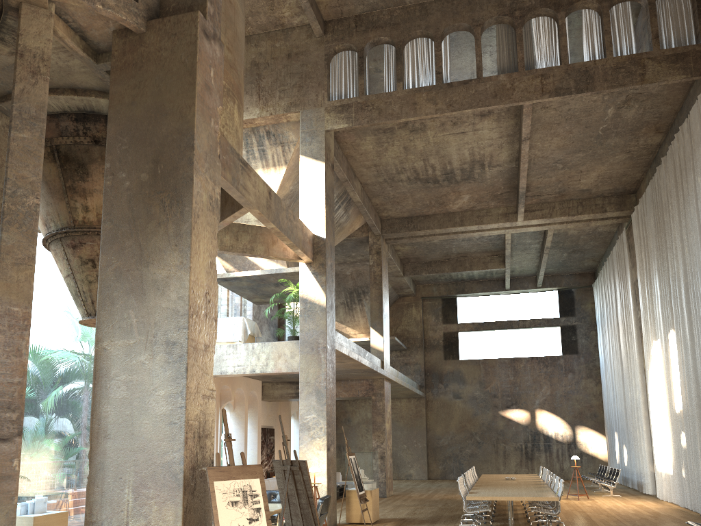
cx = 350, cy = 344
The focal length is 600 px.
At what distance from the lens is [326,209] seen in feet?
44.1

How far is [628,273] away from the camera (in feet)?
65.1

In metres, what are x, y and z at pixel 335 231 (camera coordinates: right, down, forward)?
(-0.47, -3.64, 19.34)

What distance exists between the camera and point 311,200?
533 inches

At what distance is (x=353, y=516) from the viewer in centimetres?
1311

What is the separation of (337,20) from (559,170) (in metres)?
7.49

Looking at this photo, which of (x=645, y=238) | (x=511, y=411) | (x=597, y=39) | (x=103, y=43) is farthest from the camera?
(x=511, y=411)

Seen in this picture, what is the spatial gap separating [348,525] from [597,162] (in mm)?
11935

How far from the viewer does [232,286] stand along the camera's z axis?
55.9 ft

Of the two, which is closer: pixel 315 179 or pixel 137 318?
pixel 137 318

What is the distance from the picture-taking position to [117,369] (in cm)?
619

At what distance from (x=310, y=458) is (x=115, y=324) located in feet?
23.1

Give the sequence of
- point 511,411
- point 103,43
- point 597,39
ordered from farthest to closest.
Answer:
1. point 511,411
2. point 597,39
3. point 103,43

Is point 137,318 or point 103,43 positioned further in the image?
point 103,43

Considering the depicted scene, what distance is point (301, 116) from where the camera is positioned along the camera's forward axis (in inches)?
548

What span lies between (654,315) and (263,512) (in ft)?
47.5

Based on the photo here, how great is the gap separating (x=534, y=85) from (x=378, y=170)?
543 cm

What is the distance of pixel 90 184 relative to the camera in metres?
8.69

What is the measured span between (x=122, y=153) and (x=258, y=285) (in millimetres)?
10429

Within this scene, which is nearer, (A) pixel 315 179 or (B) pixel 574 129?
(A) pixel 315 179

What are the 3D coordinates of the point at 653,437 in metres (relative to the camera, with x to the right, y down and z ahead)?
(8.78, 2.69, 17.43)

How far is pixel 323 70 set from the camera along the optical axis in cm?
1397

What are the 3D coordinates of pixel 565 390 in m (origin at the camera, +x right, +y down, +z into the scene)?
(9.82, 2.08, 27.44)
